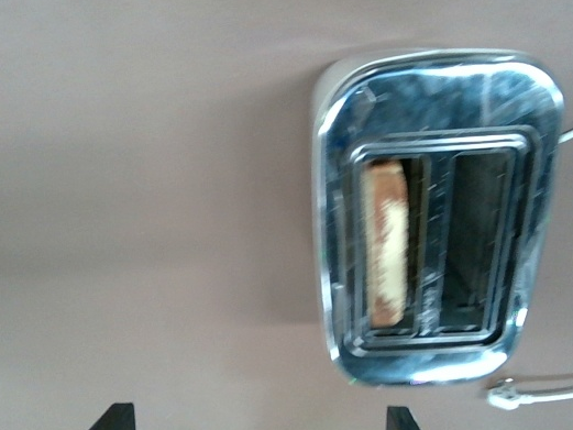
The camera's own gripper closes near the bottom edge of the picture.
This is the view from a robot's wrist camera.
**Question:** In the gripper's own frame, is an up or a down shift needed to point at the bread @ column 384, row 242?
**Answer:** up

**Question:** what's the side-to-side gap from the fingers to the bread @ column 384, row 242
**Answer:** 0.066 meters right

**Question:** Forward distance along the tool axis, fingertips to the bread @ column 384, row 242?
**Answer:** roughly 0.095 meters

